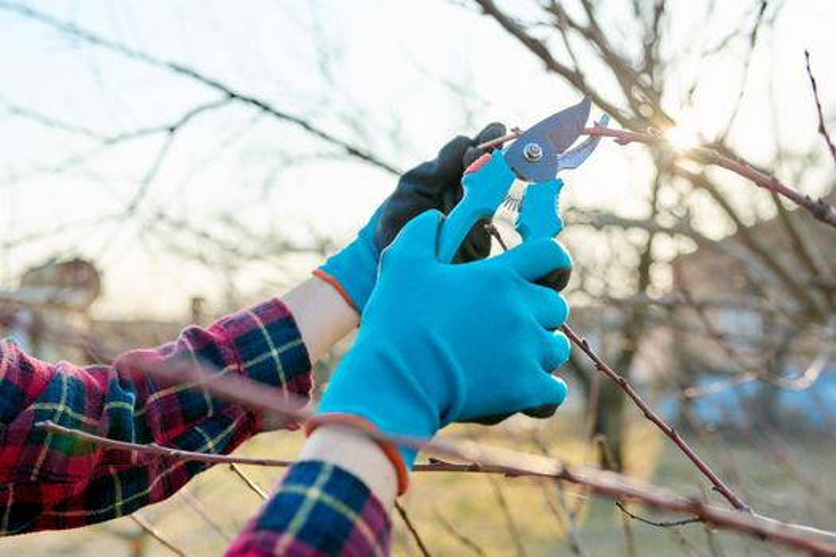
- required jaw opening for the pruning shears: 6.4 cm
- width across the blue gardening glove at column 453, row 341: 11.1 cm
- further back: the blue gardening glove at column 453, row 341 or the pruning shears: the pruning shears
